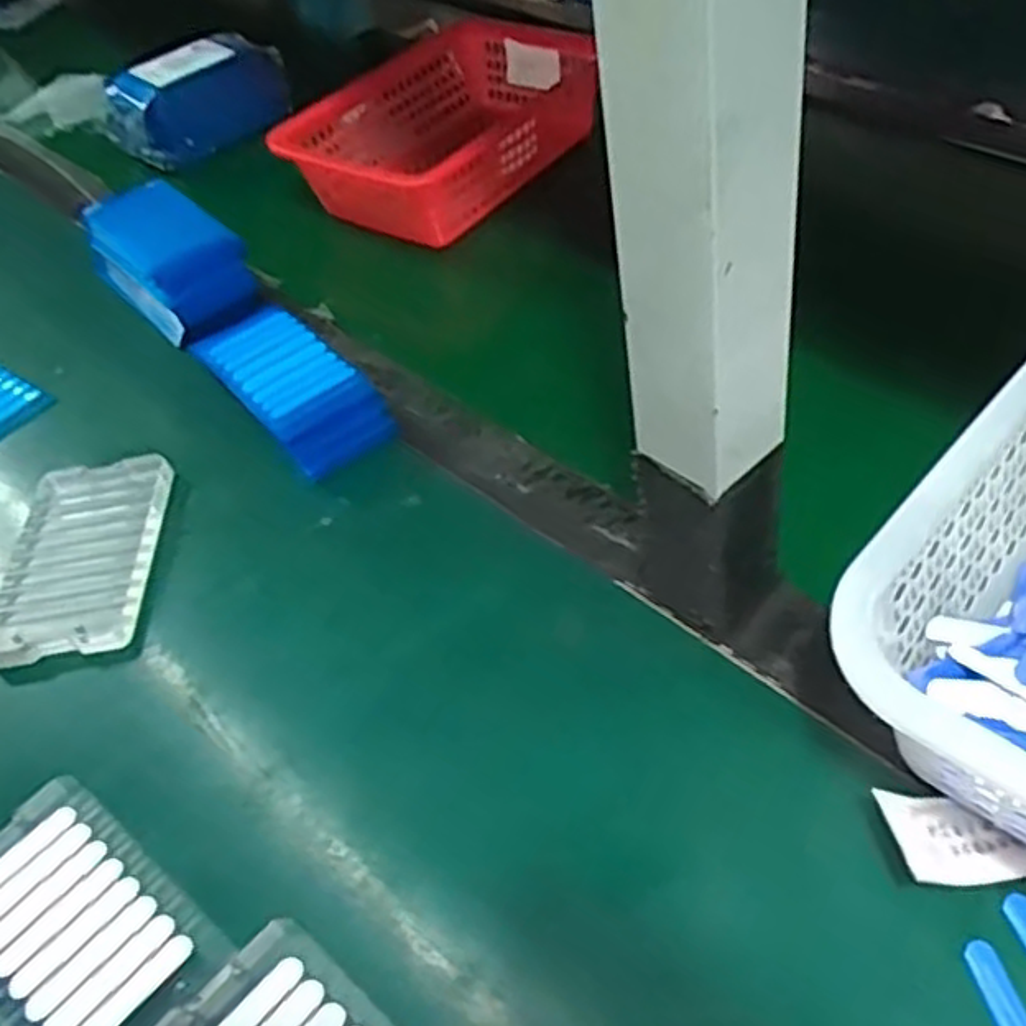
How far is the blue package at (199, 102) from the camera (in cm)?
80.3
